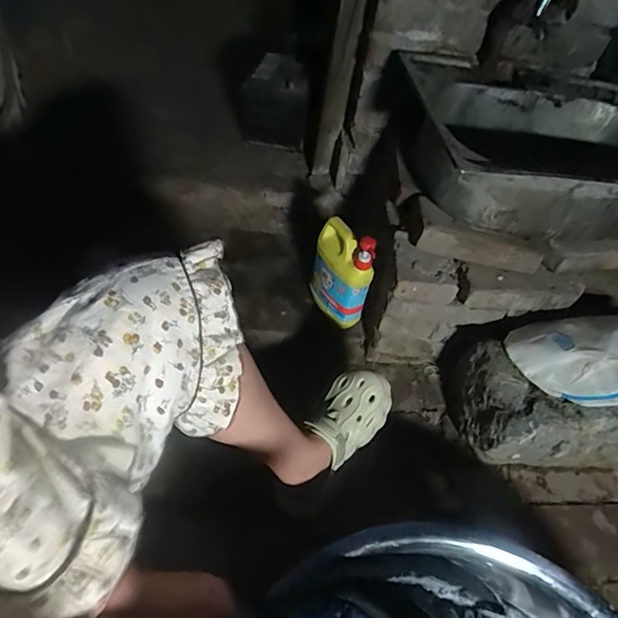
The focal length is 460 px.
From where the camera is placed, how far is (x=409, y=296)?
825 mm

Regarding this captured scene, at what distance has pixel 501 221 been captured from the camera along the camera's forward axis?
0.770 m

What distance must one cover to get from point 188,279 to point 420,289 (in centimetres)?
48.3

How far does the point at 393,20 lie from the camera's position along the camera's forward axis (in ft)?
2.921

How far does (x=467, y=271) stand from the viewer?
2.759 feet

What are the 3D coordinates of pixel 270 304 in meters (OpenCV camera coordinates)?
(-0.090, -0.010, 1.077)

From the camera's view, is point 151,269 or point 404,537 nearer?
point 151,269

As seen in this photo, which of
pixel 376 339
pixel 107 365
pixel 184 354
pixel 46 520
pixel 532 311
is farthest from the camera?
pixel 376 339

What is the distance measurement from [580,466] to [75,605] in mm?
833

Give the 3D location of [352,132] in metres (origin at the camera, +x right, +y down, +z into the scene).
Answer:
(0.102, -0.411, 1.071)

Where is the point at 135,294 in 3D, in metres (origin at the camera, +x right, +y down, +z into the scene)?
(-0.154, -0.013, 0.408)

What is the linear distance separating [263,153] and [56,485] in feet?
3.566

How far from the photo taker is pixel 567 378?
74.1cm

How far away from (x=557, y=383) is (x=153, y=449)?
632 millimetres

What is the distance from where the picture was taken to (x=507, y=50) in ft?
2.884

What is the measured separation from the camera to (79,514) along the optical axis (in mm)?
349

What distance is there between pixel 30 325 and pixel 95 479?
0.145m

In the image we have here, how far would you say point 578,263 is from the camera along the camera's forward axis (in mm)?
823

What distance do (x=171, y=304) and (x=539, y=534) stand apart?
2.221 ft

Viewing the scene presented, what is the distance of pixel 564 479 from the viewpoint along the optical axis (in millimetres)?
843

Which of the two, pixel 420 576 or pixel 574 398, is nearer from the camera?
pixel 420 576

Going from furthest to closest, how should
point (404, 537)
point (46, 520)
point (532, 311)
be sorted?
point (532, 311)
point (404, 537)
point (46, 520)

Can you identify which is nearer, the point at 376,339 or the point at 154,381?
the point at 154,381
